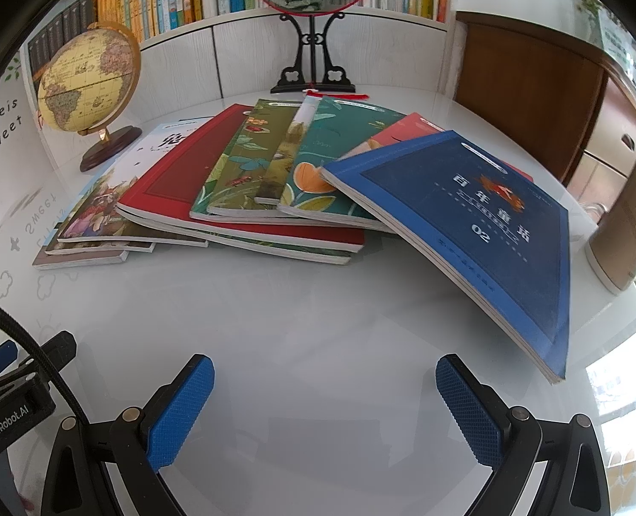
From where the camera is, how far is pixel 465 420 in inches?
2.79

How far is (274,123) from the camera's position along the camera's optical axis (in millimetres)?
233

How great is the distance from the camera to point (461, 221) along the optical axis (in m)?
0.13

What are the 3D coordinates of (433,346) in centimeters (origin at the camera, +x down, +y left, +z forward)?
(4.4, -5.8, 11.8)

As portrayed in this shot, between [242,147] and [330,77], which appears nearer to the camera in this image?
[242,147]

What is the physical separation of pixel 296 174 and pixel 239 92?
0.46m

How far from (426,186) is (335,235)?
0.06m

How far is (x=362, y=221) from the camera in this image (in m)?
0.13

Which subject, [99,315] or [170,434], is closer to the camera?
[170,434]

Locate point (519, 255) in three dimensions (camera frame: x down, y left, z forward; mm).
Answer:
(-4, -122, 125)

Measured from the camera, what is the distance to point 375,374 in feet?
0.36

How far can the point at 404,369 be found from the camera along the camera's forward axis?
11.0cm

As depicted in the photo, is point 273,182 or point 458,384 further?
point 273,182

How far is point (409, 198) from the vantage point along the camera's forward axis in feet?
0.44

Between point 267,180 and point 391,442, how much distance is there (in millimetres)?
158

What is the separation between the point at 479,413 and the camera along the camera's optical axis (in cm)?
6.3

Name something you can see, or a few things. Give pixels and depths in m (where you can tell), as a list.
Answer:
- tan cylinder (631,219)
- brown cabinet (524,87)
- black-footed round ornament stand (314,66): 0.402 m
- red book (184,180): 0.171 m
- blue book (482,228): 0.132 m
